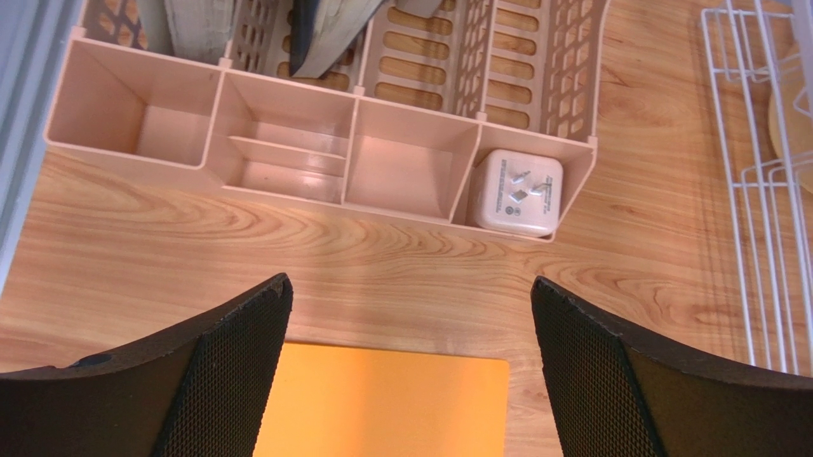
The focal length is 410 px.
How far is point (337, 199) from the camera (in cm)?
31.7
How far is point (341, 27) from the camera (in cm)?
26.3
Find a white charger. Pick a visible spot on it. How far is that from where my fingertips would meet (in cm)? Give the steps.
Where the fingertips would meet: at (410, 285), depth ≈ 14.9 cm
White charger: at (515, 195), depth ≈ 29.0 cm
Forward = object depth - fingertip depth = 29.0 - 14.9 = 14.1 cm
Right of the fingertips ≈ 7.3 cm
Down from the fingertips ≈ -4.5 cm
Straight-line distance = √(forward² + right² + down²) = √(14.1² + 7.3² + (-4.5)²) = 16.5 cm
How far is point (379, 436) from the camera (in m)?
0.316
